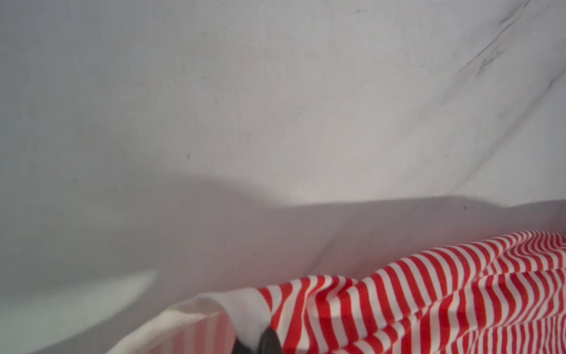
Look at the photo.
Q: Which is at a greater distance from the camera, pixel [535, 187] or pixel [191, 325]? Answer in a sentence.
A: It would be pixel [535, 187].
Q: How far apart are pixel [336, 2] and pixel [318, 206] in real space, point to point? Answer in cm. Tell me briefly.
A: Roughly 9.5 cm.
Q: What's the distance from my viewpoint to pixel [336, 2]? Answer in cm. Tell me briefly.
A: Looks like 14.3 cm.
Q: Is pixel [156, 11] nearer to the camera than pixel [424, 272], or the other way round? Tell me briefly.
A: pixel [156, 11]
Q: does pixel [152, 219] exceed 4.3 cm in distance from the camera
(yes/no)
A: yes
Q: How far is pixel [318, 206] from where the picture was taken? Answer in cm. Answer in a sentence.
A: I'd estimate 14.0 cm.
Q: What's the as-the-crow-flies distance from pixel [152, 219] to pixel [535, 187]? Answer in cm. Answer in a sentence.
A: My estimate is 26.1 cm.
